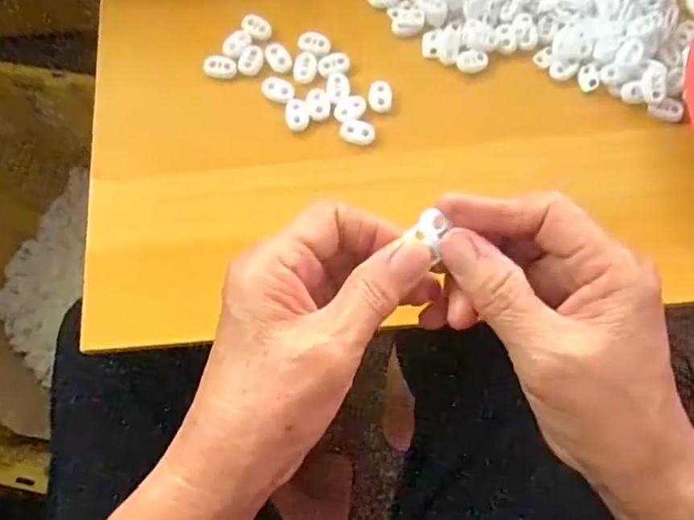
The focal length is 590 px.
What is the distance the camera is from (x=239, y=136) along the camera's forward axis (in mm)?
393

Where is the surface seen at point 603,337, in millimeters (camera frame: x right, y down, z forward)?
(94, 29, 216)

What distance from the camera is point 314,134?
1.290 feet

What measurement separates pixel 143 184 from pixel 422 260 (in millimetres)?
214

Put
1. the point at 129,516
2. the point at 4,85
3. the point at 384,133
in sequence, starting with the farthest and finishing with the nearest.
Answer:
1. the point at 4,85
2. the point at 384,133
3. the point at 129,516

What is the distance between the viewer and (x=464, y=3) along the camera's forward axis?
0.411 meters

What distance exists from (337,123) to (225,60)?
0.299 feet

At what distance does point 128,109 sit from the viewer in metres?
0.384

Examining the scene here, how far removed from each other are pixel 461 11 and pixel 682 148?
0.569 ft

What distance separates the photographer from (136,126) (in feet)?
1.255

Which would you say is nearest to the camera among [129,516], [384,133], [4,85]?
[129,516]

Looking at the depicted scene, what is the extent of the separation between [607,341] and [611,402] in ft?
0.072

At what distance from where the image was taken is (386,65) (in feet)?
1.332

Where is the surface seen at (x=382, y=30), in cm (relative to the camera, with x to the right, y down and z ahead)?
(2.5, -16.4, 41.8)

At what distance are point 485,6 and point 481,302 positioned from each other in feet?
0.883

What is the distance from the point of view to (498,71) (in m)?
0.407

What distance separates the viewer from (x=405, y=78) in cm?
40.2

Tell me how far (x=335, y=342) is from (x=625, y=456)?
115 millimetres

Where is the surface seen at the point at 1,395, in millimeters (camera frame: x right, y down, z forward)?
(-467, 183, 794)

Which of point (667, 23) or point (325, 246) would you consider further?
point (667, 23)

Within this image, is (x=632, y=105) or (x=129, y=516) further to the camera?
(x=632, y=105)

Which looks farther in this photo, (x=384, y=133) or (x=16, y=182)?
(x=16, y=182)

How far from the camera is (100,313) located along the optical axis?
14.40 inches
